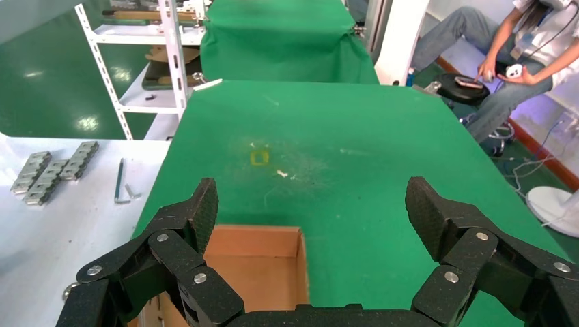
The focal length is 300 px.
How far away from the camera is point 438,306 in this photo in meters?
0.08

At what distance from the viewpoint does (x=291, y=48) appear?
3.673 feet

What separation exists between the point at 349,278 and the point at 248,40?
0.98 m

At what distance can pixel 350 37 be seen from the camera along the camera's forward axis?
3.646ft

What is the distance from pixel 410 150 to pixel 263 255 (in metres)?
0.35

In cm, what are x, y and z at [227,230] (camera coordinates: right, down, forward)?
(-7.3, 7.4, 34.7)

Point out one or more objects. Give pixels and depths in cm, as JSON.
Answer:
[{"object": "box", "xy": [256, 270], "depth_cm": 36.5}]

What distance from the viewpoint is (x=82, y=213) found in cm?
54.6

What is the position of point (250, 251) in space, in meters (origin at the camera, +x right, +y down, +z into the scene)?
(-0.050, 0.105, 0.370)

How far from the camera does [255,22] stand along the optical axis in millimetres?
1081

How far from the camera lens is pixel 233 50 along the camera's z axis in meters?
1.13

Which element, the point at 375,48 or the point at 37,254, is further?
the point at 375,48

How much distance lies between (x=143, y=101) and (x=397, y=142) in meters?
1.32

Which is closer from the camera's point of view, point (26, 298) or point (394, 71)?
point (26, 298)

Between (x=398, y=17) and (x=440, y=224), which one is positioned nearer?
(x=440, y=224)

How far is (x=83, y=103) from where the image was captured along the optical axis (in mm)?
1856

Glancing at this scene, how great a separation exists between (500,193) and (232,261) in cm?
44.6

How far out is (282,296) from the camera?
1.131ft
